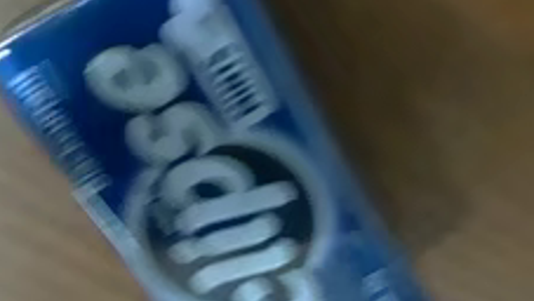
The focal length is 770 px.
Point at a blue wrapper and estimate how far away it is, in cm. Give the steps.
Location: (142, 71)
Edges: (113, 243), (323, 123)
Size in pixels = √((323 − 113)² + (243 − 123)²) = 242 px
Actual size ≈ 3.5 cm
Depth = focal length × actual size / size in pixels = 770 × 3.5 / 242 = 11.1 cm
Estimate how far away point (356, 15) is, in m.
0.132
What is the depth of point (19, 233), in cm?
13.3
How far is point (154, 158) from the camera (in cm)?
10.9
